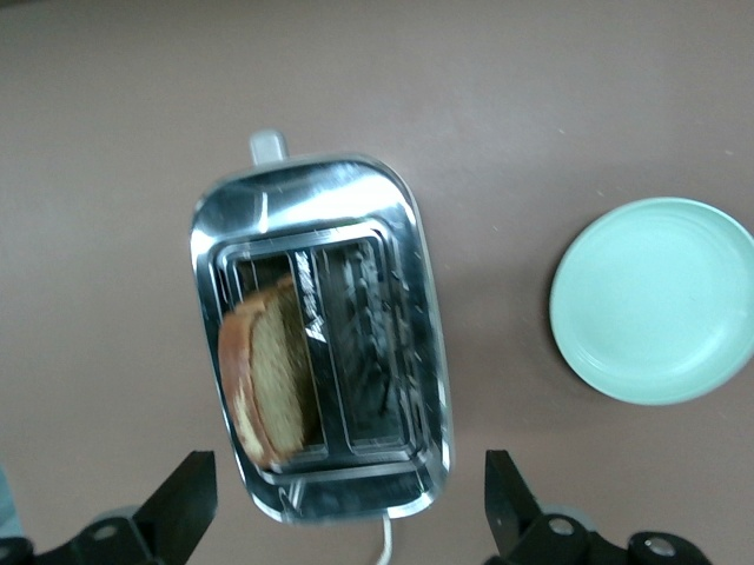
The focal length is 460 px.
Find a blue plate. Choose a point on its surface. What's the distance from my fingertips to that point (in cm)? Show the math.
Where the fingertips would meet: pixel (352, 459), depth ≈ 16.4 cm
Blue plate: pixel (653, 294), depth ≈ 44.5 cm
Ahead = object depth - fingertip depth = 44.5 - 16.4 = 28.1 cm
Right of the fingertips ≈ 27.8 cm
Down from the fingertips ≈ -5.5 cm
Distance = sqrt(ahead^2 + right^2 + down^2) = sqrt(28.1^2 + 27.8^2 + (-5.5)^2) = 39.9 cm
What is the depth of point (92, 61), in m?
0.458
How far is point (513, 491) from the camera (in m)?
0.121
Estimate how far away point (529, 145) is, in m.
0.438
